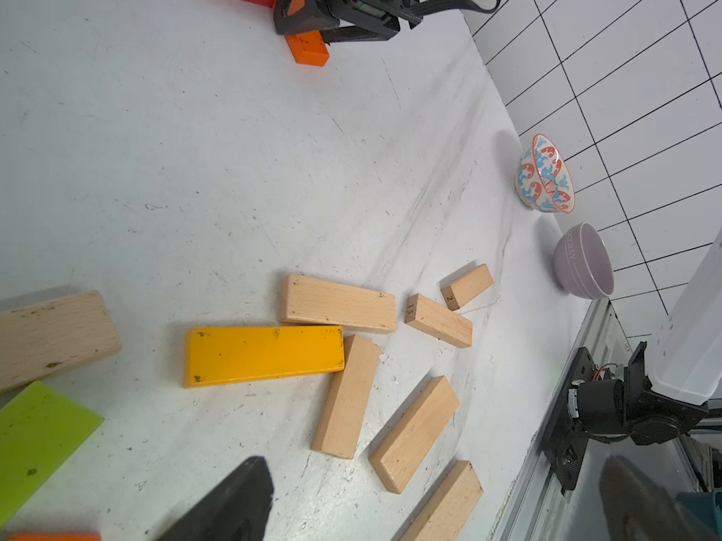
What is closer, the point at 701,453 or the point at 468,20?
the point at 468,20

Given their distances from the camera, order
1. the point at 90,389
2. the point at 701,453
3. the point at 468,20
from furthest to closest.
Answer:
1. the point at 701,453
2. the point at 468,20
3. the point at 90,389

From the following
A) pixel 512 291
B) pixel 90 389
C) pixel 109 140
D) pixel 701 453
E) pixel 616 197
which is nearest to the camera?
pixel 90 389

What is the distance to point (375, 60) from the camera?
38.6cm

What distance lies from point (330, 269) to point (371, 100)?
0.615 ft

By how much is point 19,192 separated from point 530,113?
2.147 ft

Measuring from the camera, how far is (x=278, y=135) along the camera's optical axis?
288 mm

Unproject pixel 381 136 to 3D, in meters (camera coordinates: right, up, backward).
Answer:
(0.025, 0.129, -0.357)

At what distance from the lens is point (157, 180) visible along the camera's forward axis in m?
0.23

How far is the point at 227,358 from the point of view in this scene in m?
0.21

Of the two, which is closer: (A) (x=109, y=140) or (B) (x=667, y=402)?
(A) (x=109, y=140)

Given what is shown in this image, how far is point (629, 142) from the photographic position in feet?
1.63

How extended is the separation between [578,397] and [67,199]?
1.651ft

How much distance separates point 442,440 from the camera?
29.2 cm

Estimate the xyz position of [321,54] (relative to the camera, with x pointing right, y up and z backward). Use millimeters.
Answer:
(-31, 179, -320)

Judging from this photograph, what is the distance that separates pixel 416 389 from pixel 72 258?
0.23 metres

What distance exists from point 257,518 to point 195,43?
288 mm

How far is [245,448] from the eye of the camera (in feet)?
0.70

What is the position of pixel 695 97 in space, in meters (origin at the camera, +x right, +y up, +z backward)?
(0.485, 0.239, -0.422)

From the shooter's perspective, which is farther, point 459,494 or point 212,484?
point 459,494

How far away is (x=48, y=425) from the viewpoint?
0.548ft

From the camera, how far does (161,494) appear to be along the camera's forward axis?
189mm

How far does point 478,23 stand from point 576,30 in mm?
172
